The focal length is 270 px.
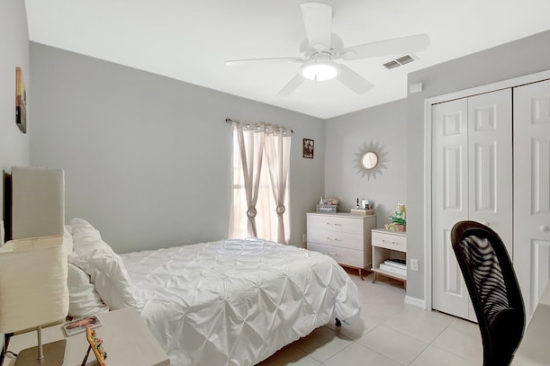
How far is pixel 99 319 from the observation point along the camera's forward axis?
3.74 feet

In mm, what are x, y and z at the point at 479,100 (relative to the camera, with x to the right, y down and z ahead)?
(1871, -758, 2412)

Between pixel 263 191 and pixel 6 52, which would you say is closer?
pixel 6 52

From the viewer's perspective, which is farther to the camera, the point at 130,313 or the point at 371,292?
the point at 371,292

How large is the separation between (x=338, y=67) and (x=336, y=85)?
1.33 m

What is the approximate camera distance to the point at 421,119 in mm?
2766

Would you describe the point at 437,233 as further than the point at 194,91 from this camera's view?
No

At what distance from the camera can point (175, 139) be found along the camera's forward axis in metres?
3.07

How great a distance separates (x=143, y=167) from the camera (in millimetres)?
2848

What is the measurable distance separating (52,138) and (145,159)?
30.1 inches

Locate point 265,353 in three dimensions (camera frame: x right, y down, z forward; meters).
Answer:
(-0.07, 1.14, 1.76)

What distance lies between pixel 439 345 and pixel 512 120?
6.45ft

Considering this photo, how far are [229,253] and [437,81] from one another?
269 centimetres

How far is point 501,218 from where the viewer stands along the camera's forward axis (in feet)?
7.50

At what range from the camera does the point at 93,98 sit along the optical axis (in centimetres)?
258

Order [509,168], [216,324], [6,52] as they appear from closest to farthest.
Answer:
[6,52] → [216,324] → [509,168]

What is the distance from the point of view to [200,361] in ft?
4.89

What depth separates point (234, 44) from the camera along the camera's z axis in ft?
7.53

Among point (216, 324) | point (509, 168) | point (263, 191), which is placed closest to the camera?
point (216, 324)

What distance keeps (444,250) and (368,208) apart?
145cm

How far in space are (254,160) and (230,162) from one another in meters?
0.35

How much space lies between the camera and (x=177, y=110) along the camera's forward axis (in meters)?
3.09

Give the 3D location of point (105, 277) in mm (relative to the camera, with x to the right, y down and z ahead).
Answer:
(-859, 480, 1360)
